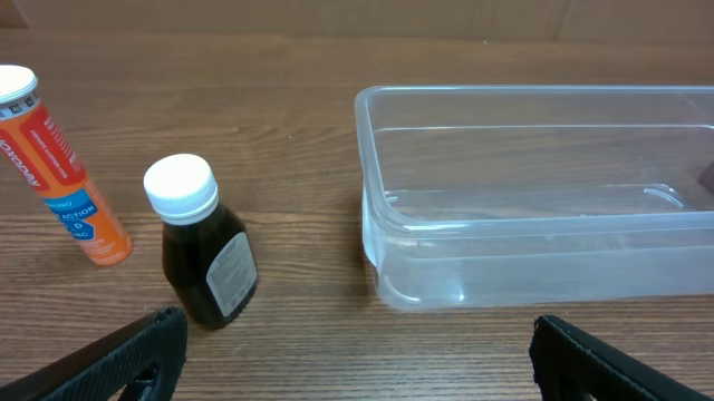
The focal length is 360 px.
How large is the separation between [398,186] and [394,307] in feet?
0.374

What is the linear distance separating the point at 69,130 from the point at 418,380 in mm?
403

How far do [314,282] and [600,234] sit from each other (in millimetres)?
176

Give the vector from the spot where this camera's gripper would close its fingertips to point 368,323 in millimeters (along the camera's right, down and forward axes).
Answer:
(7, 46, 140)

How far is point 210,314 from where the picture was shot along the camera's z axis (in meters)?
0.213

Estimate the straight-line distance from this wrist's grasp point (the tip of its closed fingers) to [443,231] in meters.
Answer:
0.091

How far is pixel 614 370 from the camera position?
0.066 meters

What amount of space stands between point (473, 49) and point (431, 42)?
0.065 metres

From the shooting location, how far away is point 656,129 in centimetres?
29.1

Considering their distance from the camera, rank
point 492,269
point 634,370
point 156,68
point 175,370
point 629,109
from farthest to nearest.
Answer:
1. point 156,68
2. point 629,109
3. point 492,269
4. point 175,370
5. point 634,370

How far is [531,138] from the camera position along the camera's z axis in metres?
0.294

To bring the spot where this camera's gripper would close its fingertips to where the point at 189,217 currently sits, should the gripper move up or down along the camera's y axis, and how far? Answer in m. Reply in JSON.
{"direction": "up", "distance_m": 0.026}

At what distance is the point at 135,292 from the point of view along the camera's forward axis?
0.797 ft

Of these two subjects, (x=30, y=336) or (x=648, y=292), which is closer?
(x=30, y=336)

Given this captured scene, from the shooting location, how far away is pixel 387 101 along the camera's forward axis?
0.255 m

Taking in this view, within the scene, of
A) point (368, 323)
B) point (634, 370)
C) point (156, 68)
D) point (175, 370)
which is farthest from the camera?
point (156, 68)

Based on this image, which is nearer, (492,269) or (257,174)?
(492,269)

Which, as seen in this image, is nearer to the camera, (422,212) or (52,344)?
(52,344)

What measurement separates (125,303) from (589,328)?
31.0 centimetres

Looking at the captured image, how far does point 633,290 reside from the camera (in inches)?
9.78

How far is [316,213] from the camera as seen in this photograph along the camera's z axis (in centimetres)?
30.0

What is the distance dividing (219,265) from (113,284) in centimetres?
11.0

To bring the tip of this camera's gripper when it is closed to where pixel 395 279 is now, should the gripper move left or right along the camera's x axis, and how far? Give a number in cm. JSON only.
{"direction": "right", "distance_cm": 2.3}

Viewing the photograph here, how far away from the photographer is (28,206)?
29.2cm

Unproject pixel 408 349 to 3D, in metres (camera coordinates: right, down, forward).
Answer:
(0.031, 0.092, 0.225)

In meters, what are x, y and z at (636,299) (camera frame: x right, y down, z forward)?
(0.200, 0.070, 0.258)

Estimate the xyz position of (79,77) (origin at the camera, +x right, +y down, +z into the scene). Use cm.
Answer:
(-34.3, -15.3, 44.1)
